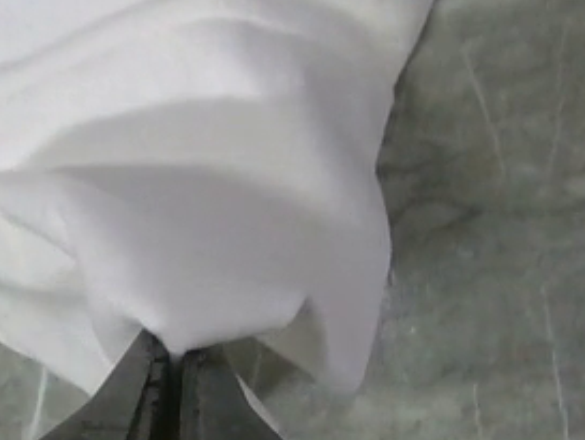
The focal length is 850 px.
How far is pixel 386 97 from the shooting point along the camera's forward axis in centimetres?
22.7

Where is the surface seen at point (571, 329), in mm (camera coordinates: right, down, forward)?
(75, 30, 236)

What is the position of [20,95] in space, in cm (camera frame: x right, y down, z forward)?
(-8.7, -4.0, 26.3)

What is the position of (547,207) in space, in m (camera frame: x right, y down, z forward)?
(0.067, -0.003, 0.231)

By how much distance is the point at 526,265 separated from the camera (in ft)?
0.775

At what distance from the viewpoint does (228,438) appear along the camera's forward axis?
0.093m

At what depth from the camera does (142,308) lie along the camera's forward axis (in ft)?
0.499

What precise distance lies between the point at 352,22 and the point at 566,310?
0.316ft

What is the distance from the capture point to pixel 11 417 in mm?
301

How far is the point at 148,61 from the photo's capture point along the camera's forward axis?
0.772 feet

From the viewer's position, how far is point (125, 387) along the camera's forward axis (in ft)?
0.360

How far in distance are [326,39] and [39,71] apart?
3.82 inches

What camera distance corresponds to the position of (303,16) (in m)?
0.223

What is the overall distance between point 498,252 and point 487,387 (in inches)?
1.57

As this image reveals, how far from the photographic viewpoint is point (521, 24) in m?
0.224
